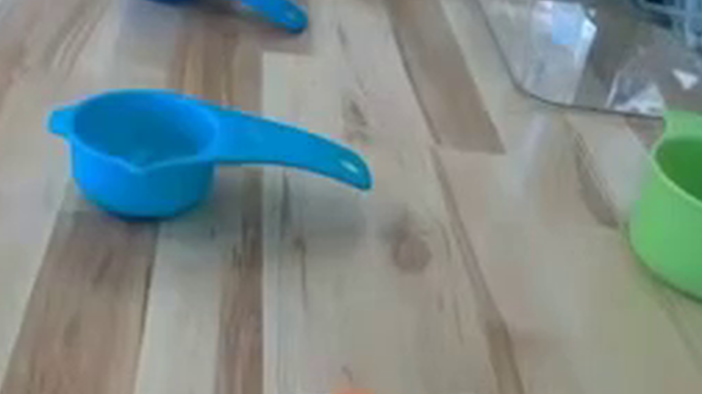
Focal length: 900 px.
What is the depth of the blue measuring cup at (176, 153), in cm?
39.4
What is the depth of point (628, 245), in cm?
43.0
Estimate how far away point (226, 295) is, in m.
0.356
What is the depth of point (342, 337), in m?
0.346
